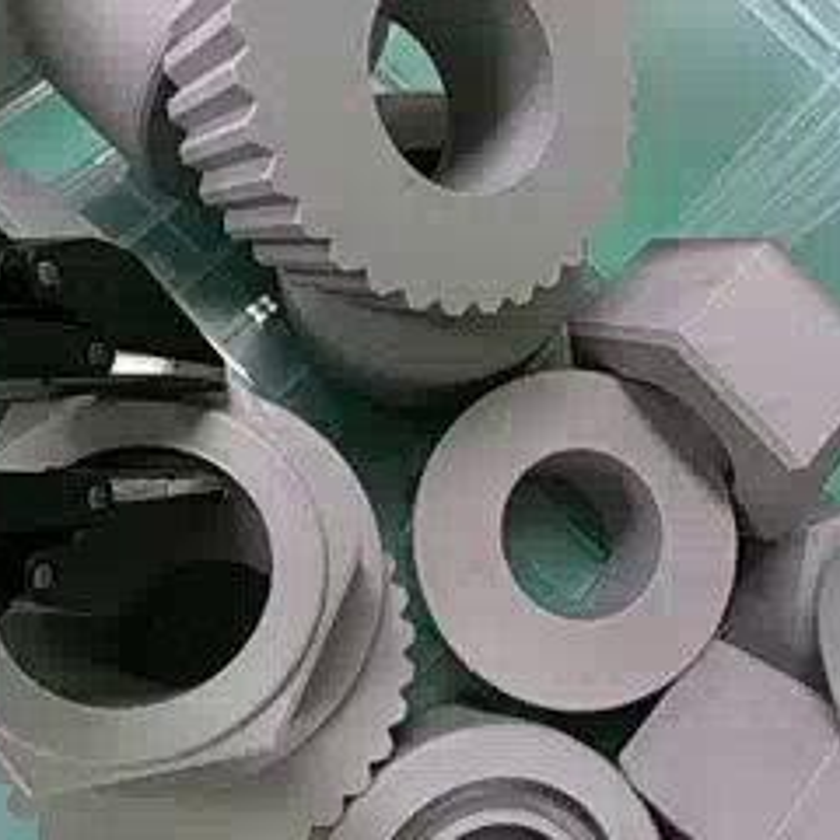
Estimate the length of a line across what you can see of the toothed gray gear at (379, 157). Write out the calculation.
Actual size: about 10.9 cm
Endpoints: (183, 157), (628, 157)
Size in pixels = 628 - 183 = 445 px
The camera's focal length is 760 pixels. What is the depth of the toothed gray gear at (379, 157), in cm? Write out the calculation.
Distance from the camera = focal length * actual size / size in pixels = 760 * 10.9 / 445 = 18.6 cm
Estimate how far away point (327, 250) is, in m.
0.161
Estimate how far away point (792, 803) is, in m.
0.185
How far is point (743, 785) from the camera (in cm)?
19.3
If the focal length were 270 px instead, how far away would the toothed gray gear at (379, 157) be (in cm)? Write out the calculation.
Distance from the camera = focal length * actual size / size in pixels = 270 * 10.9 / 445 = 6.6 cm
